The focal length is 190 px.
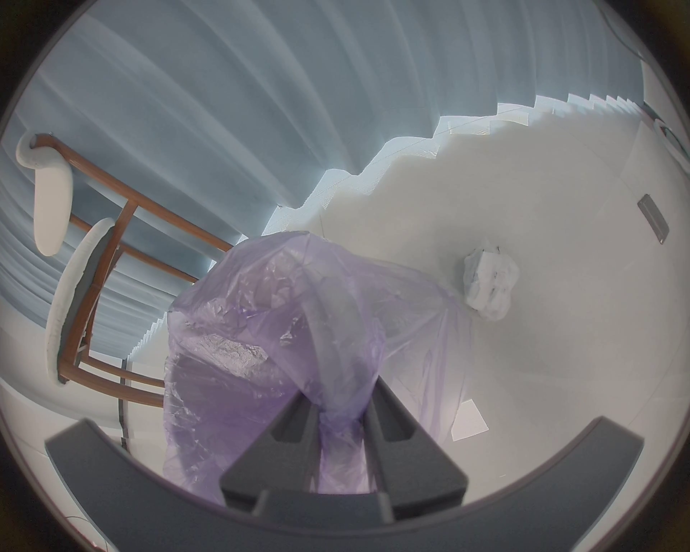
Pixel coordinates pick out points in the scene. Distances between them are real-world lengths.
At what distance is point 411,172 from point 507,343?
41.0cm

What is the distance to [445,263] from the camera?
295 mm

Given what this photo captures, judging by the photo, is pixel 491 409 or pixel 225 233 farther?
pixel 225 233

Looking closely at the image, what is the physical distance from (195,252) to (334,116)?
27.08 inches

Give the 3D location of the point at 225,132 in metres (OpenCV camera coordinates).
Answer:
(-0.247, -0.299, 0.284)

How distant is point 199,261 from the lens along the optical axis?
2.109ft

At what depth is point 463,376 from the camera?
20.2 centimetres

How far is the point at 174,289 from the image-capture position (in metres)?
0.67

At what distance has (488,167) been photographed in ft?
1.01

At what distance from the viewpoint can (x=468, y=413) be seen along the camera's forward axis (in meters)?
0.19

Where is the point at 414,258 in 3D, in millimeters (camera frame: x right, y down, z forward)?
(128, -32, 326)

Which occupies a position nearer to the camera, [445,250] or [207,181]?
[445,250]

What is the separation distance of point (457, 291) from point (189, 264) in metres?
0.88

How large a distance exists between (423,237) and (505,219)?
0.524 ft

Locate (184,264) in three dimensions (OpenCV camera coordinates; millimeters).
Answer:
(-636, -47, 596)

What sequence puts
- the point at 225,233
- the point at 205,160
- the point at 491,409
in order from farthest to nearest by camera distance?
the point at 225,233 → the point at 205,160 → the point at 491,409

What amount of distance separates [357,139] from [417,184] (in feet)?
0.59

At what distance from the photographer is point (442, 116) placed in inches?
16.25

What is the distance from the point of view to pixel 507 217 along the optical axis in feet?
0.85

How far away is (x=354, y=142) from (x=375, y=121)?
0.326ft

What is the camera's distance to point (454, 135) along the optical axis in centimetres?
38.4

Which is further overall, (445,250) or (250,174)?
(250,174)

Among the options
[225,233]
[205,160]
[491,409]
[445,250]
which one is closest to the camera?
[491,409]
